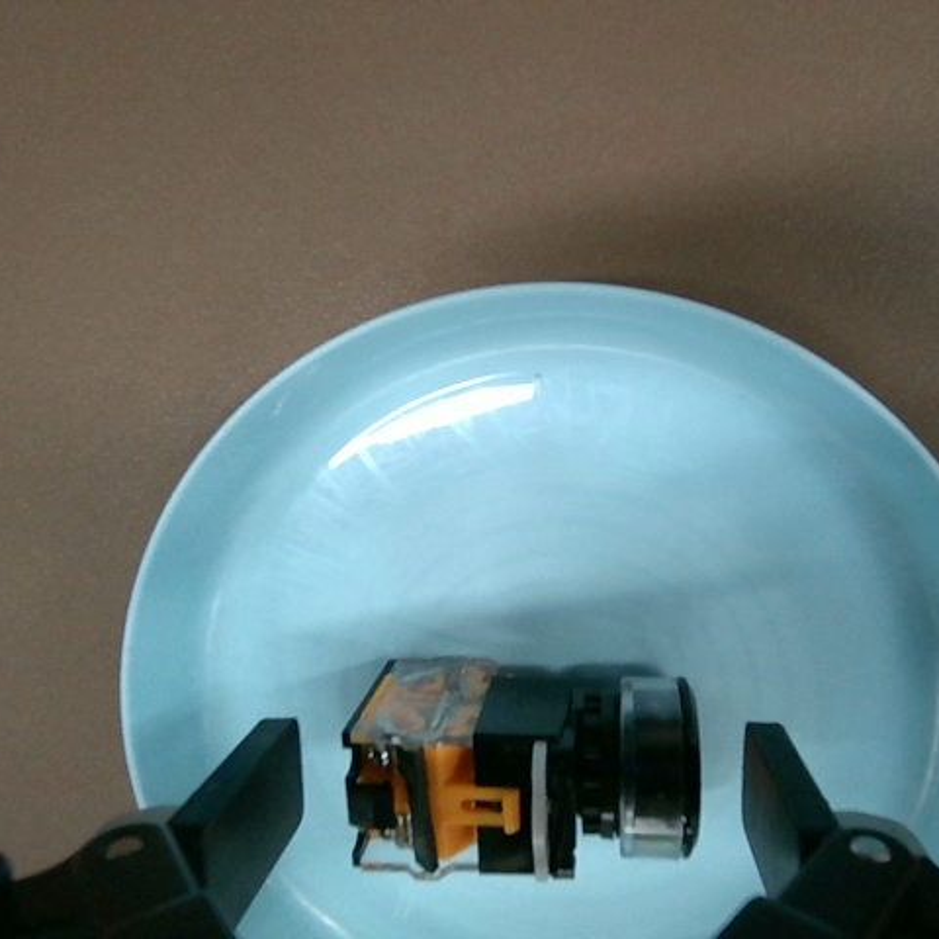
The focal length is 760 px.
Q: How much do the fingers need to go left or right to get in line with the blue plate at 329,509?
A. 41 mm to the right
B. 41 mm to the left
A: B
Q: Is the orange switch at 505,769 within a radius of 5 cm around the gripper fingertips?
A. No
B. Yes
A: B
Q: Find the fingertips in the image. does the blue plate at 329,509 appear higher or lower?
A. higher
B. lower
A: A
